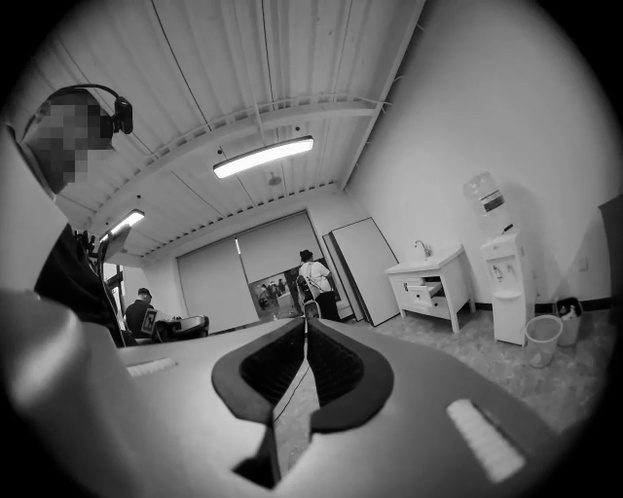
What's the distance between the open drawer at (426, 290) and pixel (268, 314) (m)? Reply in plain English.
Looks like 2.76 m.
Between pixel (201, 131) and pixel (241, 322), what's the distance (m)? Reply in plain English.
About 3.30 m apart.
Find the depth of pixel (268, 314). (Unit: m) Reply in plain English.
I'd estimate 2.85 m.
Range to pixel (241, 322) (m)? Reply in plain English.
I'd estimate 2.81 m.
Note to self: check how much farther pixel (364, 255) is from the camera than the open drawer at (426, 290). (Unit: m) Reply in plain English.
by 1.34 m
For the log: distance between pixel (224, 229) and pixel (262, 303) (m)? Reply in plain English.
Around 1.82 m.
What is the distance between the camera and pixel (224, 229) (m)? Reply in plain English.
Looks like 2.99 m.
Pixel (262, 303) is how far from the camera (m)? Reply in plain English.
It's 2.90 m away.
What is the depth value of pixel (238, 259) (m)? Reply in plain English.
Pixel (238, 259) sits about 3.08 m away.
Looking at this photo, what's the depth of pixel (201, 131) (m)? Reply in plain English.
The camera is 1.11 m from pixel (201, 131).
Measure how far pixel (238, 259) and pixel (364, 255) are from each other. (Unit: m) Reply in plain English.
The distance is about 2.57 m.
